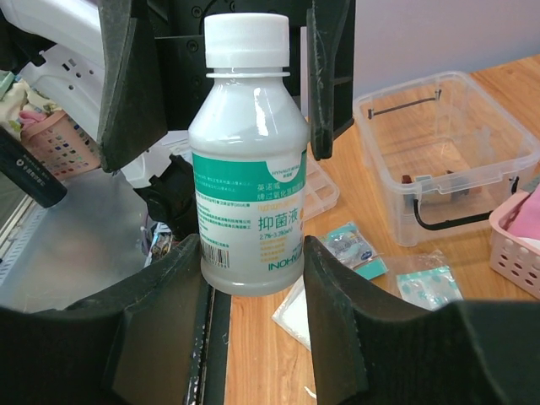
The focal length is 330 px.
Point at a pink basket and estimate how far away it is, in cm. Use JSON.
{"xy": [56, 141], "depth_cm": 78.8}
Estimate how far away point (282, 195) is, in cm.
11.5
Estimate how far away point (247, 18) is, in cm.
9.9
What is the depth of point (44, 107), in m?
0.75
